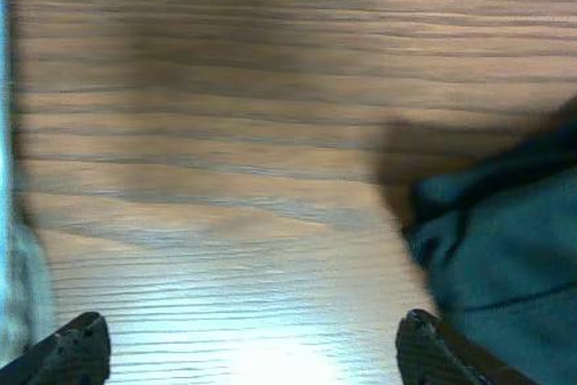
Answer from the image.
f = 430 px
[request] What is the distance between the camera and the black garment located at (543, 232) (centimetres)? A rough figure will do. Return JSON.
[reply] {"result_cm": 20}
[request] lateral delta fingertips to the black garment
Give it in centimetres. A rough figure will do. Return JSON. Positive means right.
[reply] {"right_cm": 13}
